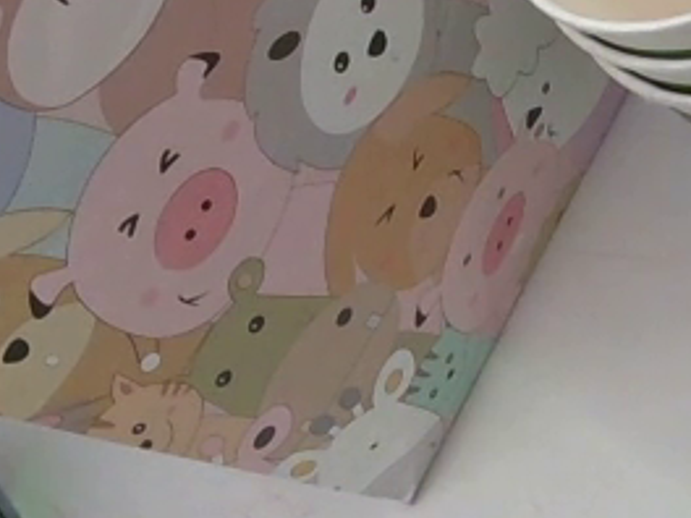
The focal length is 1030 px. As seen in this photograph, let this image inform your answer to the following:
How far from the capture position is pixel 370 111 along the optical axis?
272mm

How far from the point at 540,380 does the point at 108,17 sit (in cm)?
20.5

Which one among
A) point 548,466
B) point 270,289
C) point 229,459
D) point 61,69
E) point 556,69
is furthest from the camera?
point 548,466

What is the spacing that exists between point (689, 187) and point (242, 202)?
165 mm

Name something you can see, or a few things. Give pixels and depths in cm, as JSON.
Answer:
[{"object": "bag", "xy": [174, 92], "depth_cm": 22.9}]

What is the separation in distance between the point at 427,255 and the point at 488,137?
40 mm

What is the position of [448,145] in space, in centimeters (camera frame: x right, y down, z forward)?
(3.0, -3.3, 29.8)

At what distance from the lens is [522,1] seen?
0.299 metres

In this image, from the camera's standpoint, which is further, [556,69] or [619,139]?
[619,139]

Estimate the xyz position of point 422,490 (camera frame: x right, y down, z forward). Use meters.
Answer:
(0.028, 0.083, 0.371)

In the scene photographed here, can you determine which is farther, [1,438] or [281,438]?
[1,438]

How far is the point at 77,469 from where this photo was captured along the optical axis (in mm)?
496

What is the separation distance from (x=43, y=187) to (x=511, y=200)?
0.164 meters

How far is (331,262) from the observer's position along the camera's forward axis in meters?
0.285

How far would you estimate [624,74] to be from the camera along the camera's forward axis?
0.777 feet

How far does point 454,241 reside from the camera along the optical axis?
31.6 cm

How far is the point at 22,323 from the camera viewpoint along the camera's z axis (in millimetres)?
233

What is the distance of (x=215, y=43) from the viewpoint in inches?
9.13
